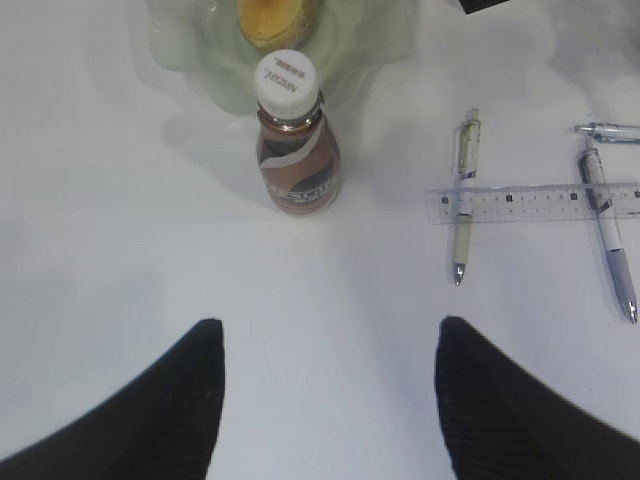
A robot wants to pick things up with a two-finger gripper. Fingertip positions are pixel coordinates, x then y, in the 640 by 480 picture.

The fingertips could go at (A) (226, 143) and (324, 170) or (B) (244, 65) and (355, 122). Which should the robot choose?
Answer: B

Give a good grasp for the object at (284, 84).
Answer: [[238, 126], [342, 110]]

